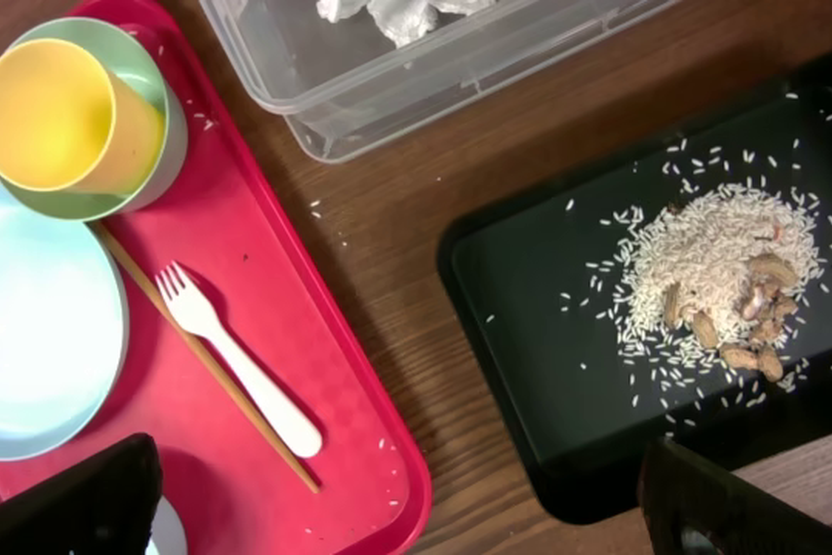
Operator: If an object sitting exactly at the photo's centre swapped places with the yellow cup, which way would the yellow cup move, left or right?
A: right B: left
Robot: A: right
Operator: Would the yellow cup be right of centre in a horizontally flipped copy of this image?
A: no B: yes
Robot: B: yes
